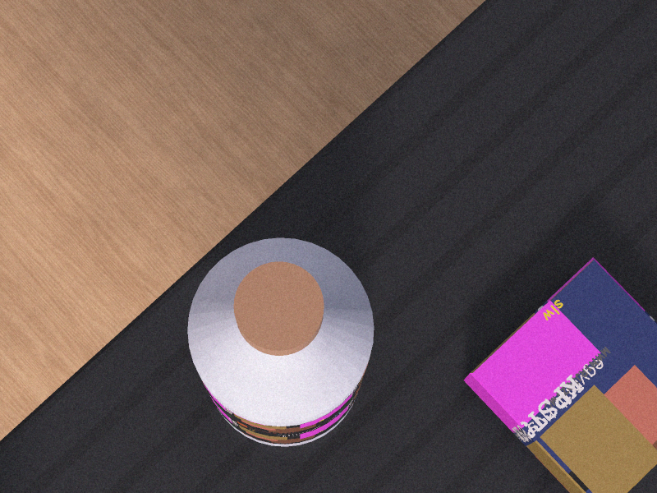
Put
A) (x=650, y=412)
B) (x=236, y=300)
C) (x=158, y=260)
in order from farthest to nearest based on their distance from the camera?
1. (x=158, y=260)
2. (x=650, y=412)
3. (x=236, y=300)

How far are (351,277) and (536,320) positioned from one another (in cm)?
12.4

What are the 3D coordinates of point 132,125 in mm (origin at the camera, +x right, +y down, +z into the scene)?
(-210, -130, 1660)

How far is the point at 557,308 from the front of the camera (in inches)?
25.95

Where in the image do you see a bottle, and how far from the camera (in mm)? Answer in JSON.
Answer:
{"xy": [281, 339], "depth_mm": 511}

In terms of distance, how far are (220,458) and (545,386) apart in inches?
5.66

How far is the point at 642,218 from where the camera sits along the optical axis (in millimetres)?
696

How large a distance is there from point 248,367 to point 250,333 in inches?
1.21

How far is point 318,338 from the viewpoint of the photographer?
533mm

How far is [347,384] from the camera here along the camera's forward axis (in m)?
0.557

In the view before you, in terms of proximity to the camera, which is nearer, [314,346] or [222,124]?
[314,346]

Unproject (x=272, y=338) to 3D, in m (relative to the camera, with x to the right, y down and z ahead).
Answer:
(-0.019, 0.030, 0.511)

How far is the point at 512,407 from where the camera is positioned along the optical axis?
65.0 cm

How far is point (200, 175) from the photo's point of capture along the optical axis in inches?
64.96

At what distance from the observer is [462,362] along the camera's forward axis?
682 millimetres

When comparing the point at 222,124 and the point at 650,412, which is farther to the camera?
the point at 222,124

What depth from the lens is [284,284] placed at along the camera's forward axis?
0.515m

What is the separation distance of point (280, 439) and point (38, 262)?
103.8 cm
